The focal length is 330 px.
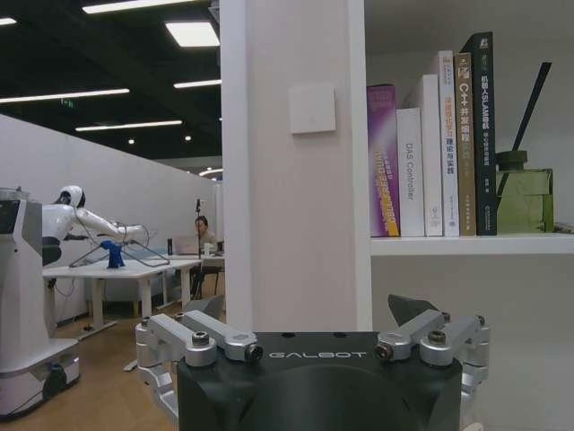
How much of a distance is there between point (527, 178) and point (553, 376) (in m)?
0.401

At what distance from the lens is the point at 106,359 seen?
2685 mm

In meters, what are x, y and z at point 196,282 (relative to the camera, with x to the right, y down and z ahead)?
(-1.005, 0.872, 4.006)

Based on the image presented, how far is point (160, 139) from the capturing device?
6060mm

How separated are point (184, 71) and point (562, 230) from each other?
6.111 meters

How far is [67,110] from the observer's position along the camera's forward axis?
618.9 cm

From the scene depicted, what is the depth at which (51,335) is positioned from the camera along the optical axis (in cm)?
284.1

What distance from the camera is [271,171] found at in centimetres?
67.2

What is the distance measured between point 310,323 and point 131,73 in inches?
229.06

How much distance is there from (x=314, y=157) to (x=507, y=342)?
51.1 cm

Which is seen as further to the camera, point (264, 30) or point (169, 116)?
point (169, 116)

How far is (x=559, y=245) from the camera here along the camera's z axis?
37.0 cm

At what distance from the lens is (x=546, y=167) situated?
59.0cm

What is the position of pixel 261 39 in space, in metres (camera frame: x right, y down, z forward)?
(-0.035, -0.358, 0.674)

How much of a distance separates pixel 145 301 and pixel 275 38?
2.554 metres

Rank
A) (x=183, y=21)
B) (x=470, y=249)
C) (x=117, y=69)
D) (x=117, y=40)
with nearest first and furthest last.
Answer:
(x=470, y=249)
(x=183, y=21)
(x=117, y=40)
(x=117, y=69)

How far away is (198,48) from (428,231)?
5.660m

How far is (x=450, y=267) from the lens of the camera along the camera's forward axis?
2.028 feet

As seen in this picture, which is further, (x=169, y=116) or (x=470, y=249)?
(x=169, y=116)

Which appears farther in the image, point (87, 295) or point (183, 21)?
point (183, 21)

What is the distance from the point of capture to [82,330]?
329.6cm

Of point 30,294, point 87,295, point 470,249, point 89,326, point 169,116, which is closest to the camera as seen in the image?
point 470,249

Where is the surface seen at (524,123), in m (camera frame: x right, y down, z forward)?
(0.381, -0.137, 0.498)
